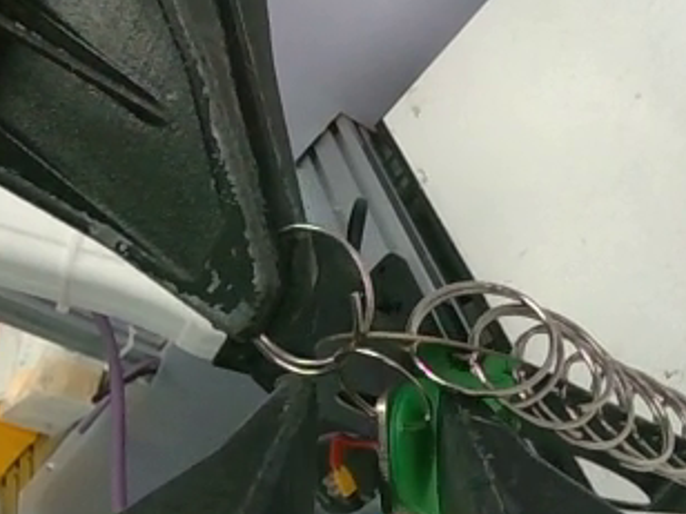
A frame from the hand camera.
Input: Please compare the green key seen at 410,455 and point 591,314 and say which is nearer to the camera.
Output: The green key seen at 410,455.
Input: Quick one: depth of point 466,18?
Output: 73.9 cm.
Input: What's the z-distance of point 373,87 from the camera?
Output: 75.5 cm.
